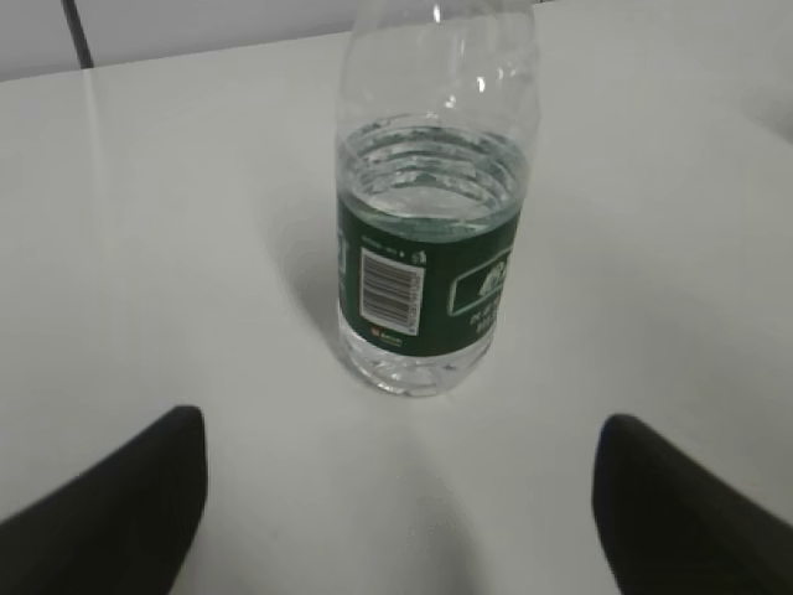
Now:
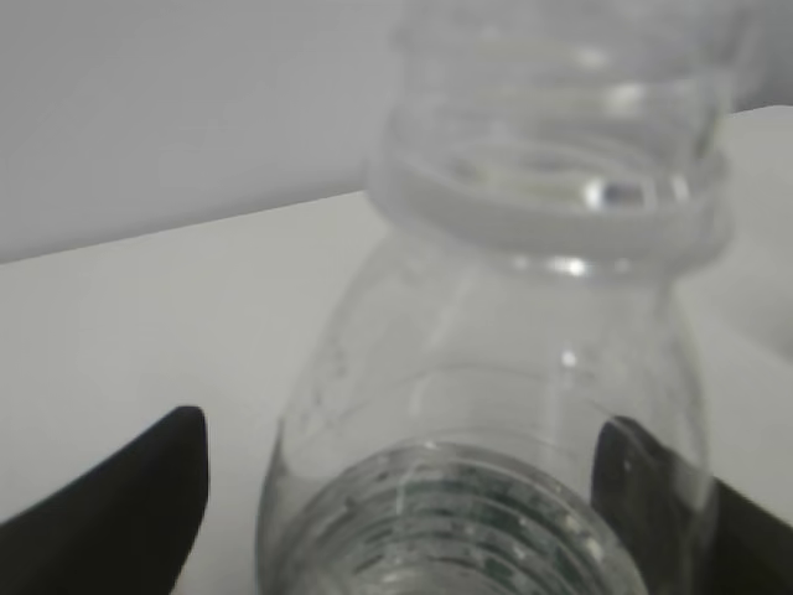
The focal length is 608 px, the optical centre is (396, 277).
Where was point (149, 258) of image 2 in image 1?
[232, 70]
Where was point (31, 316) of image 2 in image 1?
[154, 103]
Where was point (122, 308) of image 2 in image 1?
[217, 101]
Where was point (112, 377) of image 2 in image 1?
[217, 141]
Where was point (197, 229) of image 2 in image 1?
[267, 52]
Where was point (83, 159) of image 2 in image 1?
out of view
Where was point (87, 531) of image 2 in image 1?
on the gripper
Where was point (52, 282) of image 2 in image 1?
[164, 82]
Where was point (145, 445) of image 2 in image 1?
on the gripper
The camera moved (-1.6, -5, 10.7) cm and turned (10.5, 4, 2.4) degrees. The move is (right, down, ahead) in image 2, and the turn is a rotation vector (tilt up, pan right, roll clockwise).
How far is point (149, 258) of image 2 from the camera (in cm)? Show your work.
Match in image 1: (232, 70)
Lens distortion: small
Without the rotation = (232, 70) rotated by (-10.5, -4, -2.4) degrees = (187, 193)
Shift in y = 193 - 258 = -65 px
Pixels from centre = 193 - 277 = -84 px
Depth = (focal length * move down - pixels from centre * move ahead) / shift = (608 * (-5) - (-84) * 10.7) / (-65) = (-3040 - (-898.8)) / (-65) = -2141.2 / (-65) = 32.9 cm
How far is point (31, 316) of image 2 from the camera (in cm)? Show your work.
Match in image 1: (154, 103)
Lens distortion: small
Without the rotation = (154, 103) rotated by (-10.5, -4, -2.4) degrees = (108, 226)
Shift in y = 226 - 316 = -90 px
Pixels from centre = 226 - 277 = -51 px
Depth = (focal length * move down - pixels from centre * move ahead) / shift = (608 * (-5) - (-51) * 10.7) / (-90) = (-3040 - (-545.7)) / (-90) = -2494.3 / (-90) = 27.7 cm
